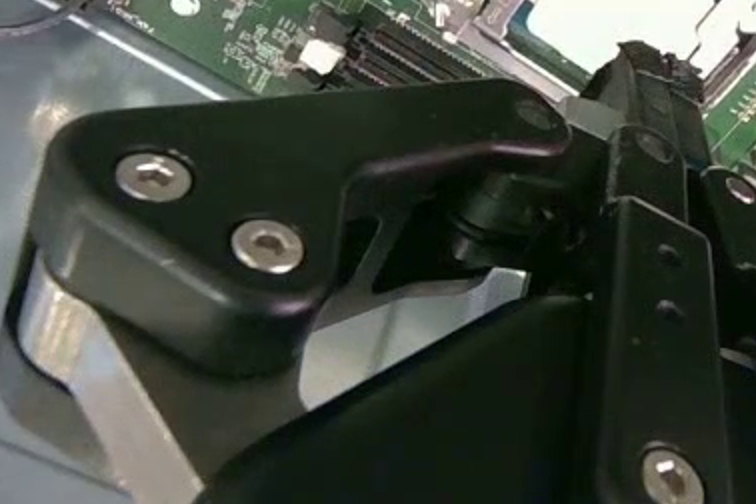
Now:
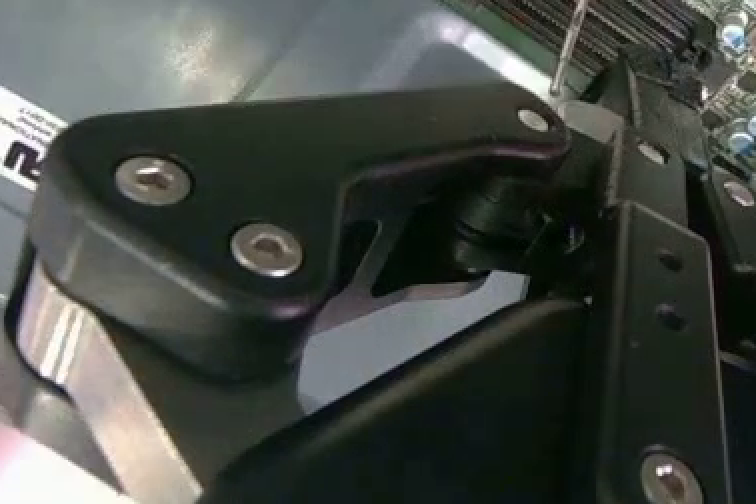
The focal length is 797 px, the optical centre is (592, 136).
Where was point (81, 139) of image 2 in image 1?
on the gripper
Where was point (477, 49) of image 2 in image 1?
hidden
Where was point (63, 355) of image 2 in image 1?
on the gripper
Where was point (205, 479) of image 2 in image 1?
on the gripper
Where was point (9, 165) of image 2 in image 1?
hidden
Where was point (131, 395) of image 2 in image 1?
on the gripper
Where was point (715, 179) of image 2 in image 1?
on the gripper
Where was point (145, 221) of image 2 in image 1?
on the gripper
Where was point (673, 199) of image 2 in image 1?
on the gripper
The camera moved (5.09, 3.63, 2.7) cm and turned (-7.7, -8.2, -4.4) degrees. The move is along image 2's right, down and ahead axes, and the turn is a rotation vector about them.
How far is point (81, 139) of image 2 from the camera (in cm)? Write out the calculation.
In image 1: it moves with the camera, so can't triangulate
Depth by eye ≈ 6.9 cm
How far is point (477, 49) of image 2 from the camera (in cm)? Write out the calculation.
In image 1: hidden, so can't triangulate
Depth by eye ≈ 24.2 cm
